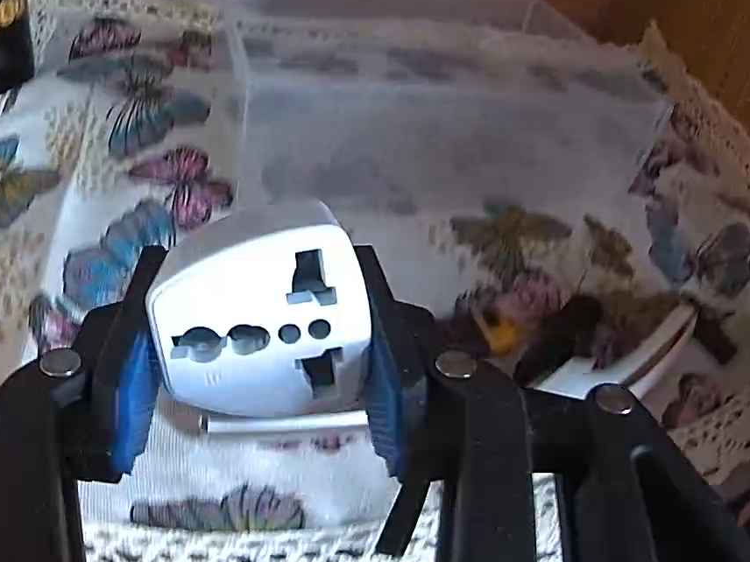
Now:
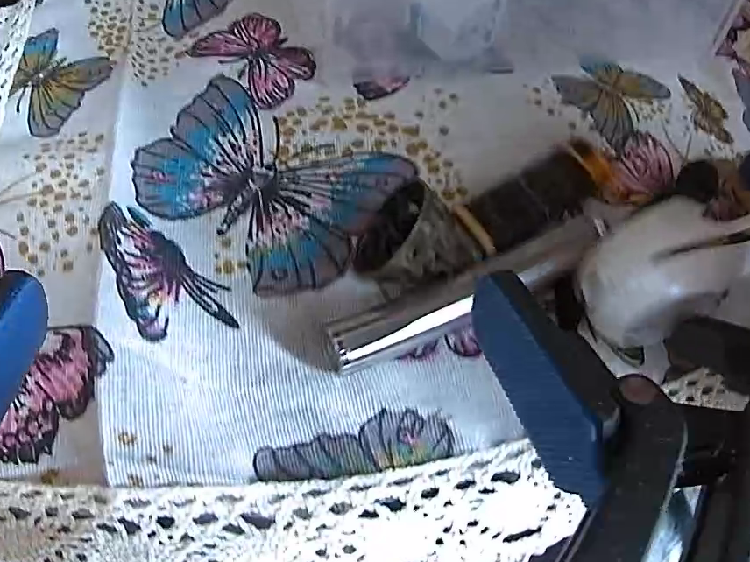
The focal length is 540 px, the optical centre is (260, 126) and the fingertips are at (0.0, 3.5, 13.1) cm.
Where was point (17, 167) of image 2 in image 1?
out of view
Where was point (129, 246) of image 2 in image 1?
[51, 329]
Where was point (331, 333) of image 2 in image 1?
[209, 418]
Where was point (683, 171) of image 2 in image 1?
[570, 303]
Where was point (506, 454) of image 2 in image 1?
[352, 534]
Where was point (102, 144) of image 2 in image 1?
[42, 243]
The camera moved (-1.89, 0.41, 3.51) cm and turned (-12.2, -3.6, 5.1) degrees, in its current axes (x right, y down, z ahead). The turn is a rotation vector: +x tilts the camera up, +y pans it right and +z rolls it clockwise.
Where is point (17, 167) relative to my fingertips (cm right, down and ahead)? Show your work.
In image 1: out of view, so can't triangulate
Estimated depth ≈ 17.1 cm
Right of the camera ≈ -8.3 cm
Down from the camera ≈ 1.4 cm
Offset = (right, down, depth) − fingertips = (-8.3, 1.4, 17.1) − (0.0, 3.5, 13.1) = (-8.3, -2.1, 4.0) cm
Between the fingers? no
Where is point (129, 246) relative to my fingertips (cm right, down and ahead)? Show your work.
In image 1: (51, 329)
Lens distortion: too large to triangulate
Estimated depth ≈ 15.0 cm
Right of the camera ≈ -3.8 cm
Down from the camera ≈ 3.5 cm
Offset = (right, down, depth) − fingertips = (-3.8, 3.5, 15.0) − (0.0, 3.5, 13.1) = (-3.8, 0.0, 1.9) cm
Between the fingers? no
